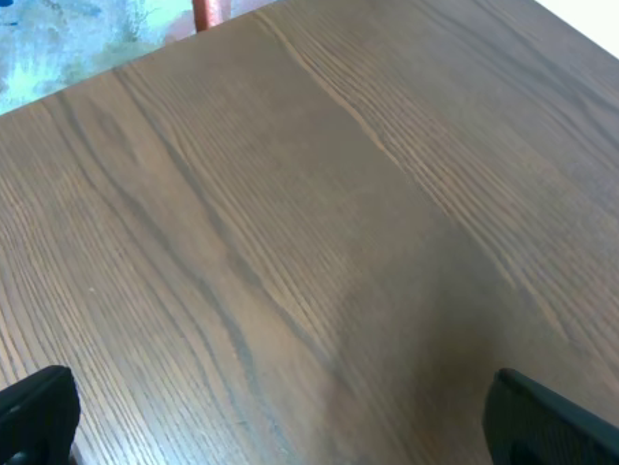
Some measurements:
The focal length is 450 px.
* **3D dist pixel (x=12, y=36) to pixel (x=105, y=290):** 29.8 cm
* **distance camera to pixel (x=12, y=36):** 44.6 cm
* **shallower of pixel (x=125, y=420) and pixel (x=593, y=270):** pixel (x=125, y=420)
* **pixel (x=166, y=346) camera depth:** 36.5 cm
* **pixel (x=58, y=235) depth value:** 40.3 cm
* **pixel (x=166, y=346) → pixel (x=58, y=235) length:** 15.4 cm
